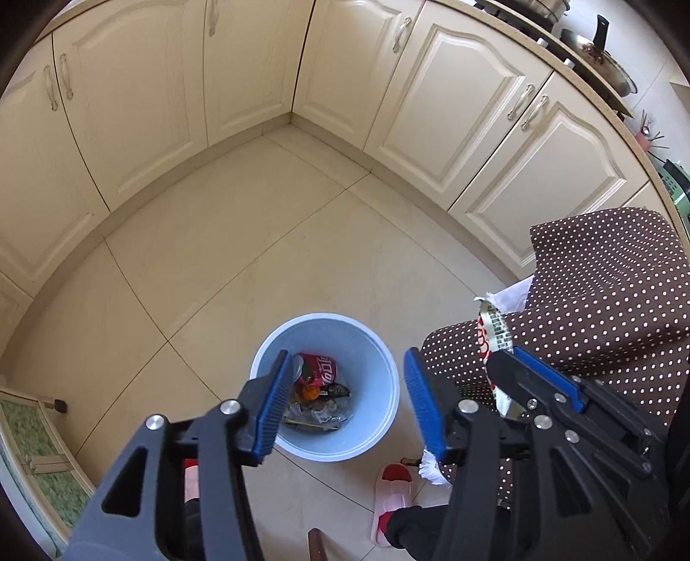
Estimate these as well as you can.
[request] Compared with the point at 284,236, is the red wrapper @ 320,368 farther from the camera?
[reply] no
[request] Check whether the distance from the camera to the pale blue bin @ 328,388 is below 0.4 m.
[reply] no
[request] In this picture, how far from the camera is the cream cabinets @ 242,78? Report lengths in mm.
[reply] 648 mm
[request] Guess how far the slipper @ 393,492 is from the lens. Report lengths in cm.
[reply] 50 cm
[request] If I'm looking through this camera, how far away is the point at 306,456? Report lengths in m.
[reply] 0.34 m
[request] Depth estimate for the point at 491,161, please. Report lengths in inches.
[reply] 26 in
